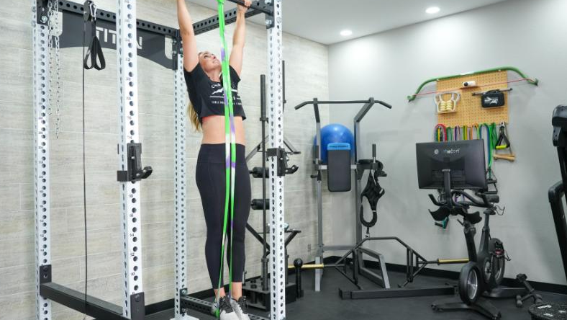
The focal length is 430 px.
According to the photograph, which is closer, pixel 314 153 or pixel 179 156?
pixel 179 156

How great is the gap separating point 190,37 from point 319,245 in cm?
295

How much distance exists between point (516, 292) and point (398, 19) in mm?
2969

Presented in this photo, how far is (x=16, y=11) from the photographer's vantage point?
116 inches

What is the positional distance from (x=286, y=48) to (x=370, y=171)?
1.75m

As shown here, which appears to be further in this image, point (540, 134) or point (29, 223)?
point (540, 134)

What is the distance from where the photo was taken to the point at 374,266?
17.3 feet

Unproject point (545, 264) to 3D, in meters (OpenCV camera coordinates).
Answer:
(2.44, 0.98, 4.00)

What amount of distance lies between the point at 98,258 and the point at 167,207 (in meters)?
0.71

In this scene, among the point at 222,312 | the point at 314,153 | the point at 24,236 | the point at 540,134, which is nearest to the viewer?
the point at 222,312

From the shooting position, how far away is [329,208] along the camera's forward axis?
18.4 ft

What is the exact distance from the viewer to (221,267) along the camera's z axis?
226 centimetres

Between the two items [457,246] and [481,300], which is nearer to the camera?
[481,300]

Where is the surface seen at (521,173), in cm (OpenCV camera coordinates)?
(229, 13, 414)

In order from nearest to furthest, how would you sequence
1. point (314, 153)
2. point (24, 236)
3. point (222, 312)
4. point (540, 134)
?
point (222, 312) → point (24, 236) → point (540, 134) → point (314, 153)

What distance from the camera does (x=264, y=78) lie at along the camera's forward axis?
3509 mm

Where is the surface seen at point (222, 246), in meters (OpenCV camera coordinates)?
(-0.30, 0.42, 2.11)

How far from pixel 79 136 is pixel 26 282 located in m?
1.07

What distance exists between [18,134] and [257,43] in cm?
258

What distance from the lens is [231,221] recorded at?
2.23 metres

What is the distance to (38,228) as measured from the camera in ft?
8.53

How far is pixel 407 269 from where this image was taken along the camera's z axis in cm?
417

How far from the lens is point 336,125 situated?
16.1 ft
